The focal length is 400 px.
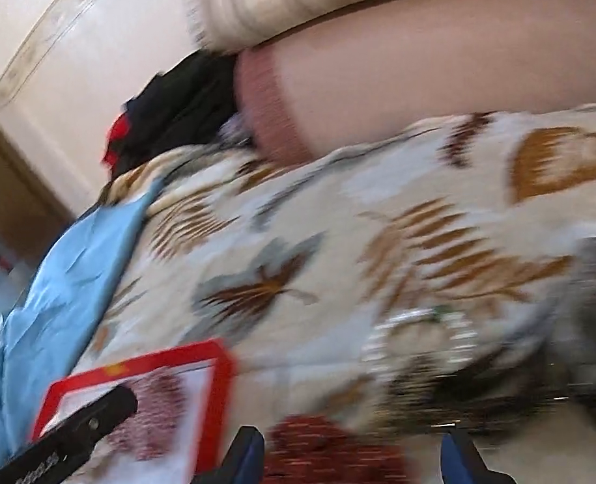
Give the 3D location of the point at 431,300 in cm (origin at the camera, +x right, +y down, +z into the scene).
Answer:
(9.3, 3.9, 26.6)

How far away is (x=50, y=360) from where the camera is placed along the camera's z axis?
18.23 inches

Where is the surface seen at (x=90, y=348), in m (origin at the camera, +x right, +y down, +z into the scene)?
(-0.273, 0.121, 0.456)

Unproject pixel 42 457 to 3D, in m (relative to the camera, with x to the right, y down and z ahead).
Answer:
(-0.103, 0.074, 0.115)

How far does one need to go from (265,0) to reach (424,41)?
0.200 meters

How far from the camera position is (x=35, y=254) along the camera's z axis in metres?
1.070

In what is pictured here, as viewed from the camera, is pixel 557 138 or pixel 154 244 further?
pixel 154 244

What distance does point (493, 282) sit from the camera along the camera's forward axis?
0.249 metres

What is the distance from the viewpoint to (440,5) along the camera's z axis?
41.1 cm

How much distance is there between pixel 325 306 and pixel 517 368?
157mm

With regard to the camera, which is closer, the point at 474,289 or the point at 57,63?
the point at 474,289

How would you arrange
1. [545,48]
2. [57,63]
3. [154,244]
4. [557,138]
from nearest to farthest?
[557,138] < [545,48] < [154,244] < [57,63]

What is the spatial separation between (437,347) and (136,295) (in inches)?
15.33

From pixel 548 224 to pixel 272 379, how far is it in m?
0.239

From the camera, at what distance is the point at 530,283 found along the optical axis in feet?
0.759

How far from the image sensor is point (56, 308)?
588 mm

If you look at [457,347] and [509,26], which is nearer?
[457,347]

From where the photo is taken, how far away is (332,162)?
50.1cm

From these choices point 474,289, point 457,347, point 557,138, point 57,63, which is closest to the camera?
point 457,347

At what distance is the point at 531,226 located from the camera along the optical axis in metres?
0.266

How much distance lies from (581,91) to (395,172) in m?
0.271

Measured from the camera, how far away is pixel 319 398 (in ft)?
0.816

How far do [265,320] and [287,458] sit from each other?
0.154 meters
